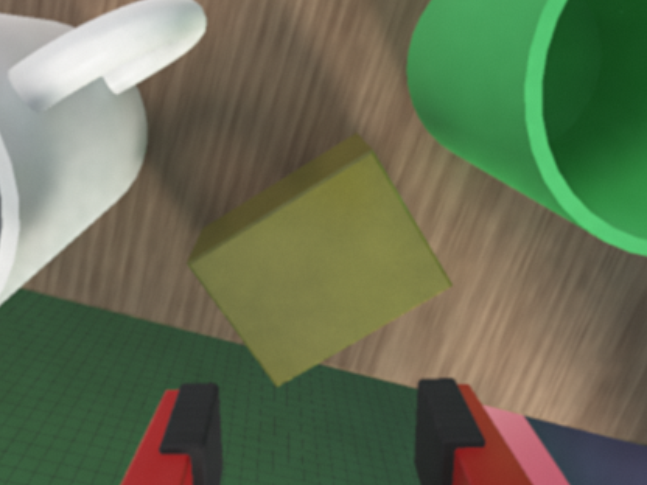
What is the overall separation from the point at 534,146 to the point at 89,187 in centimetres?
10.3

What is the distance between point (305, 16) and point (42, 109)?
0.10 m

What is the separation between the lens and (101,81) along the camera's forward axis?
165 millimetres

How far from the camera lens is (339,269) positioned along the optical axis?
182mm

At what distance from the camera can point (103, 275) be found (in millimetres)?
218

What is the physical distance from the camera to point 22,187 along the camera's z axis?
0.10 m

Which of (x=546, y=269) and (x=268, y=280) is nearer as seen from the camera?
(x=268, y=280)

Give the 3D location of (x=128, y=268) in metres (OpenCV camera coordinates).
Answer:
(-0.072, 0.010, 0.218)

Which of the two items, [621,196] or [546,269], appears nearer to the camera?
[621,196]

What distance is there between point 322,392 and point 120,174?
61.7cm

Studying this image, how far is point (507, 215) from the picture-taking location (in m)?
0.22

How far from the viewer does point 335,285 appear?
7.22 inches

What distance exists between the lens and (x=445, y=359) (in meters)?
0.24

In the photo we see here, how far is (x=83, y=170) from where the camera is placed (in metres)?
0.14

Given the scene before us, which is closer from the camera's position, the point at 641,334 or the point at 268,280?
the point at 268,280

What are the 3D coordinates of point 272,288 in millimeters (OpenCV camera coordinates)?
(-16, 14, 182)

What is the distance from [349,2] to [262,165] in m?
0.06
